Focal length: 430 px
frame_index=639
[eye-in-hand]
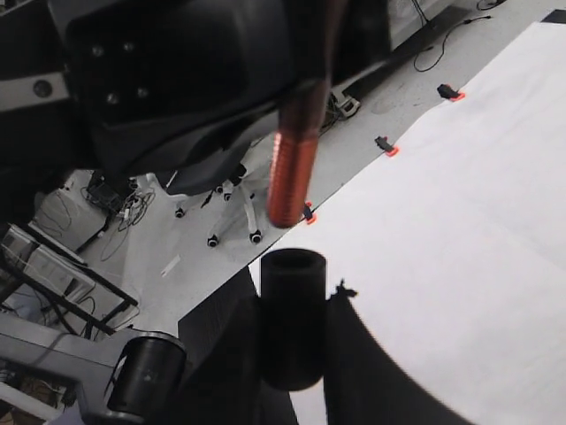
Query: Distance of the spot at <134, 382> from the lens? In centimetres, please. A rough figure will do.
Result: 43 centimetres from the camera.
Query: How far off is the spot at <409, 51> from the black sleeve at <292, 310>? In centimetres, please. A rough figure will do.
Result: Around 290 centimetres, point to point.
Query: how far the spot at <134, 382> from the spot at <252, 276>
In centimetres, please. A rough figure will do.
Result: I'd say 29 centimetres.
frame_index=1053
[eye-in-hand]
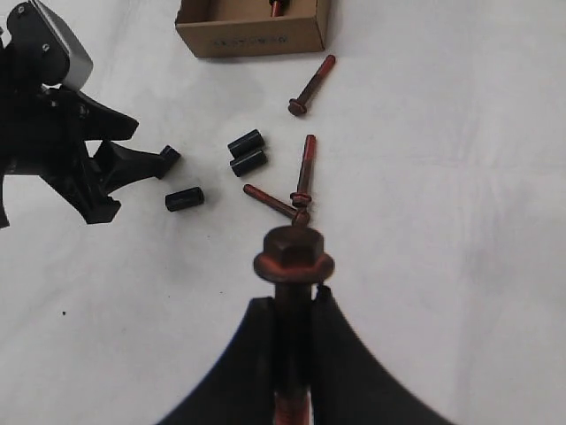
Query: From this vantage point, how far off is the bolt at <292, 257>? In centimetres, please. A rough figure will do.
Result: It's roughly 10 centimetres from the lens.
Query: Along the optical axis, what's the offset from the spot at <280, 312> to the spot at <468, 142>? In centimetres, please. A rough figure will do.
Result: Around 29 centimetres deeper.
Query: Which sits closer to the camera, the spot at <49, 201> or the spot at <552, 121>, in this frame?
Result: The spot at <552, 121>, it seems.
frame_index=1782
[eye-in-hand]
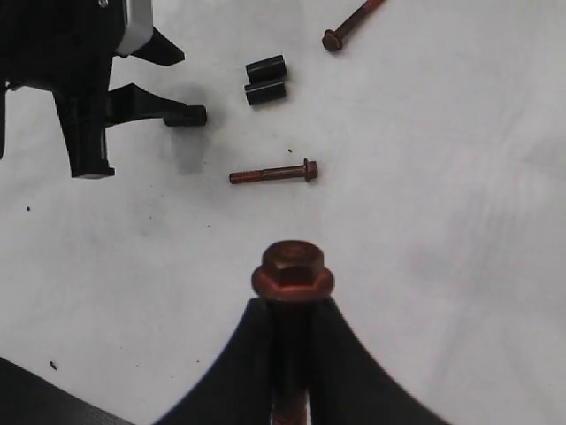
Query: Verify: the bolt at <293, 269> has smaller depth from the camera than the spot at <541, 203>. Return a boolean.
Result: true
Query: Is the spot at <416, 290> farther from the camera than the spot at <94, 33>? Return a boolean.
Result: true
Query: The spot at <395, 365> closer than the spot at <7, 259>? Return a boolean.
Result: true
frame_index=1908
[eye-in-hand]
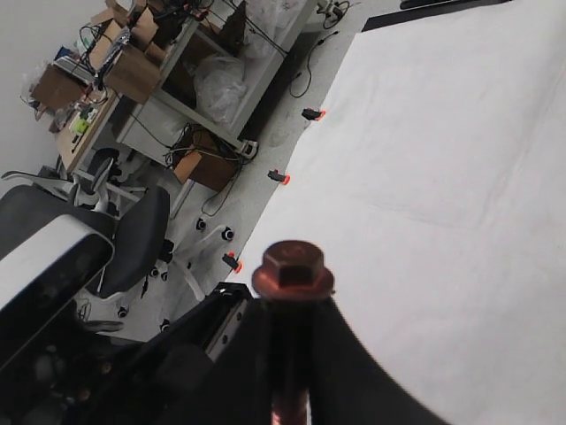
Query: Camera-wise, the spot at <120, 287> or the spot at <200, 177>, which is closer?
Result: It's the spot at <120, 287>.
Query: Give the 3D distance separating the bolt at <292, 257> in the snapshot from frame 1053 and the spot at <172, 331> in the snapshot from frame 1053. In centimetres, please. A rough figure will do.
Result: About 33 centimetres apart.
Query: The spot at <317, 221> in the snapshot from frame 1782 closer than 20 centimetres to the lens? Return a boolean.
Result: false
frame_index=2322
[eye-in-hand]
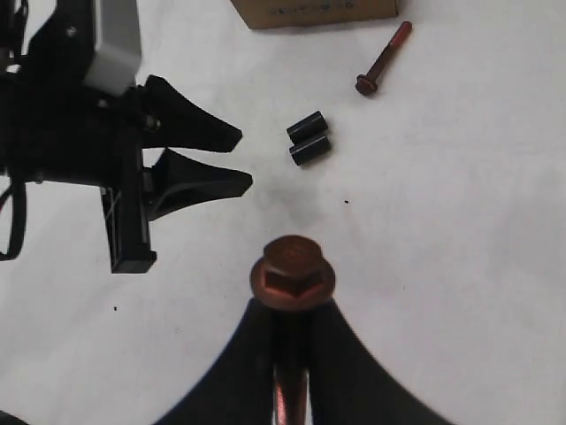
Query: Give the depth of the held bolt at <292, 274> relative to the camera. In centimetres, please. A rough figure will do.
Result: Approximately 9 centimetres.
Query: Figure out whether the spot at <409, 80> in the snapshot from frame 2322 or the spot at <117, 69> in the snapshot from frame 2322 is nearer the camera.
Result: The spot at <117, 69> in the snapshot from frame 2322 is the nearer one.
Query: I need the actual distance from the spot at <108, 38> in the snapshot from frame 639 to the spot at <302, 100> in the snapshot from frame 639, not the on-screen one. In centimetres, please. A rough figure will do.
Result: Straight line: 5 centimetres.
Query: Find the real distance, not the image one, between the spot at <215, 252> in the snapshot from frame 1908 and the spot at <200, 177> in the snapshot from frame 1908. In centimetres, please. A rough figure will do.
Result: Just about 51 centimetres.
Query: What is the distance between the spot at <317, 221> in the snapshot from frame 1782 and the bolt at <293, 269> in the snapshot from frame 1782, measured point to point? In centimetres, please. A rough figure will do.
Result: I get 27 centimetres.
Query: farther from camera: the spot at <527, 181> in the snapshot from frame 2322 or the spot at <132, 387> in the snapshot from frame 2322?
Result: It's the spot at <132, 387> in the snapshot from frame 2322.
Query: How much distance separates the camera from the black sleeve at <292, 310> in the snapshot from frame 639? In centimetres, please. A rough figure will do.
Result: Estimated at 10 centimetres.
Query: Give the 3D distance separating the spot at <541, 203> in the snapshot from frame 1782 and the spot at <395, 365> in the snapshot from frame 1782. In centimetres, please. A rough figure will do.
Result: About 17 centimetres.
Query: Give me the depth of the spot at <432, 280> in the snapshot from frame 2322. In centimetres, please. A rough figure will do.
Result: Estimated at 33 centimetres.
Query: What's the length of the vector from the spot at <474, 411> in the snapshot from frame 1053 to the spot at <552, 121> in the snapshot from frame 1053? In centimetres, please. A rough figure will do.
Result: About 25 centimetres, straight-line.
